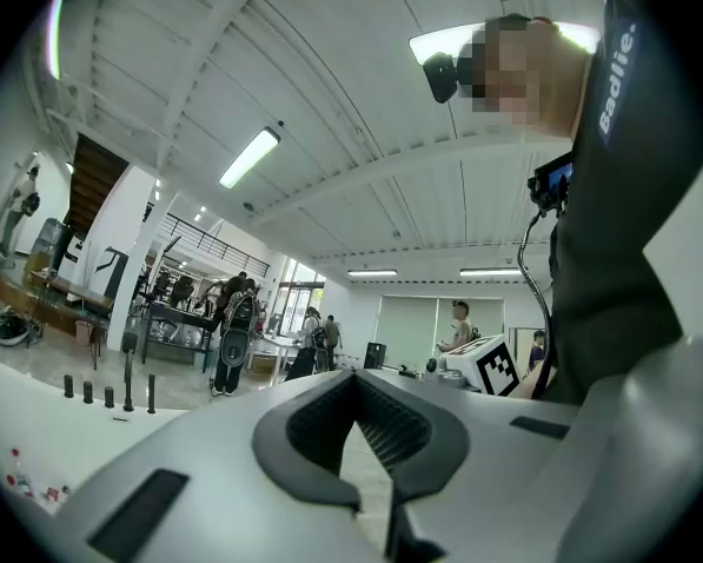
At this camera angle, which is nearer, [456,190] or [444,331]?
[456,190]

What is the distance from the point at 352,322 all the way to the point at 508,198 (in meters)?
4.869

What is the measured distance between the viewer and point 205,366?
7.459ft

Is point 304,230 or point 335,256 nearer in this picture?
point 304,230

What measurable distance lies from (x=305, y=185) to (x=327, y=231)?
3.723ft

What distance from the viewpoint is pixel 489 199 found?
1755mm

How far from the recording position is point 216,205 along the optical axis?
2681mm

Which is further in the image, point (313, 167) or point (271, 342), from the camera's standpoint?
point (271, 342)

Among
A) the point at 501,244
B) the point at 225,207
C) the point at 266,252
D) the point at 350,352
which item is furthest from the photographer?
the point at 266,252

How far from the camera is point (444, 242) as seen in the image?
2.839 m

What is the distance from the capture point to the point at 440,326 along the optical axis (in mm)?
4451

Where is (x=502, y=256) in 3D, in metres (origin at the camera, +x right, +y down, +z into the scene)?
(2.534, -0.435, 2.454)

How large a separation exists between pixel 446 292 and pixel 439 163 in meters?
3.795

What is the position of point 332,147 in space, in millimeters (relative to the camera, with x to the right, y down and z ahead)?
(-203, -1423, 1635)

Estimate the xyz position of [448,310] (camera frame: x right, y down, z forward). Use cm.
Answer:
(262.0, 78.2, 444.9)

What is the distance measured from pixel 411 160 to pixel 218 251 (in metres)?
9.008

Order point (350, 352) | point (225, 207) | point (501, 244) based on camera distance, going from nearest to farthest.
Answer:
point (501, 244), point (225, 207), point (350, 352)

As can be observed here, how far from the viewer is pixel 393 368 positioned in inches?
184.35

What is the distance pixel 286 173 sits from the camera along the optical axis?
81.46 inches

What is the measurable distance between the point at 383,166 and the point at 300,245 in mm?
2941

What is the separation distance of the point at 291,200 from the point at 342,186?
0.922 m

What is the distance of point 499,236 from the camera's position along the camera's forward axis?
228.3 centimetres

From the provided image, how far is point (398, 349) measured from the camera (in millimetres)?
4779
